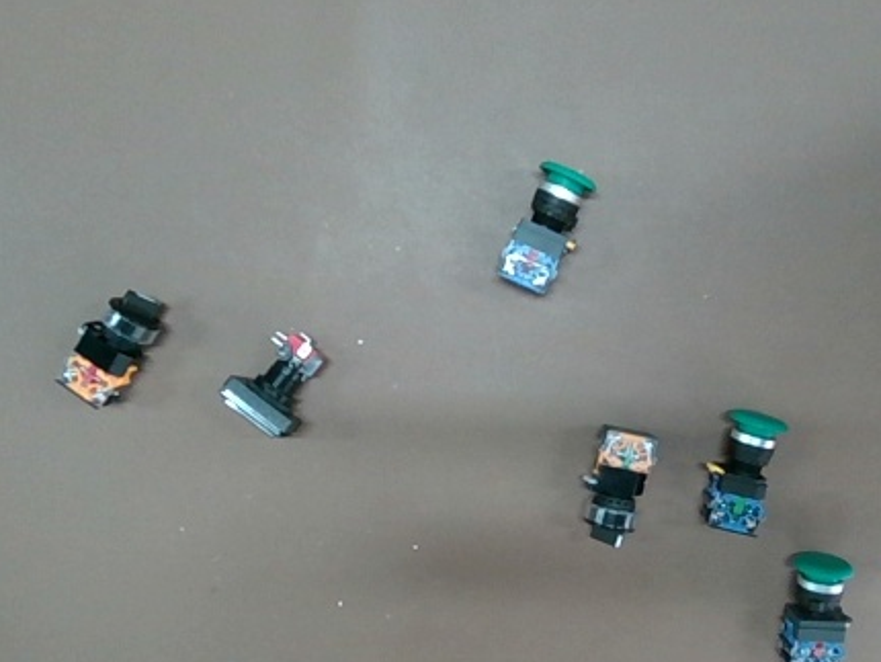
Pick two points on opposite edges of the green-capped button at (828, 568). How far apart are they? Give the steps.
Physical size ≈ 3.9 cm
Endpoints: (791, 562), (853, 573)
Size in pixels = √((853 − 791)² + (573 − 562)²) = 63 px
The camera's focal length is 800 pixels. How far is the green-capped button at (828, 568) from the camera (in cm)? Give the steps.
Depth = focal length × physical size / size in pixels = 800 × 3.9 / 63 = 49.5 cm
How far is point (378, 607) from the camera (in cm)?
55.7
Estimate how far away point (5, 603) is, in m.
0.562
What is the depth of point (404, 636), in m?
0.560
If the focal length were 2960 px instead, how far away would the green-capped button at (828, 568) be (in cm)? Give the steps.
Depth = focal length × physical size / size in pixels = 2960 × 3.9 / 63 = 183.2 cm
